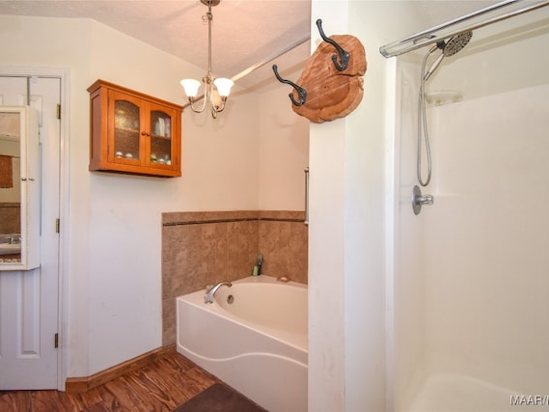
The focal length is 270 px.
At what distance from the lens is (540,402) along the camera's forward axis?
1507 mm

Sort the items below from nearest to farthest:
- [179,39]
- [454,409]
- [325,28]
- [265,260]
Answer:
1. [325,28]
2. [454,409]
3. [179,39]
4. [265,260]

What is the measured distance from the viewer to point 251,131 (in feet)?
9.04

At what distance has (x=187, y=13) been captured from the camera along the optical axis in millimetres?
1625

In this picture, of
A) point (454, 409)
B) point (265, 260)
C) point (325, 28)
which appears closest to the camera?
point (325, 28)

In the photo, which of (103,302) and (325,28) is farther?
(103,302)

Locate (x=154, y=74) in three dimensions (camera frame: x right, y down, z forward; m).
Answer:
(-0.90, -0.98, 1.98)

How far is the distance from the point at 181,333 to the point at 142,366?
0.33m

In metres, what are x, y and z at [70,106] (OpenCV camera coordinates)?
(-1.29, -0.63, 1.64)

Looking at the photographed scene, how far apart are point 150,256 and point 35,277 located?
0.68 m

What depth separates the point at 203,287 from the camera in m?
2.30

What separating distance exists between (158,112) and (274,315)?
1883 mm

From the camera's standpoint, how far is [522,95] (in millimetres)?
1554

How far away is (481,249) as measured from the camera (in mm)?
1708

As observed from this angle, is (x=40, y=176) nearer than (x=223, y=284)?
Yes

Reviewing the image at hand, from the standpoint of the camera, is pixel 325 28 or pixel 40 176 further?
pixel 40 176

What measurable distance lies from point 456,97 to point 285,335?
5.88ft

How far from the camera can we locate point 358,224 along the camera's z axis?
0.98 m

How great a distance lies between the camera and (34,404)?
5.01 ft

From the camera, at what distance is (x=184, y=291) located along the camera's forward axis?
7.17ft

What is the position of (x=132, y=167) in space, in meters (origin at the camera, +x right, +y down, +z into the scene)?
(-0.91, -0.25, 1.68)

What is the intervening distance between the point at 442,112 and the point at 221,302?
2126 mm

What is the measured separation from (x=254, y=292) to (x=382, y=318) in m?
1.48
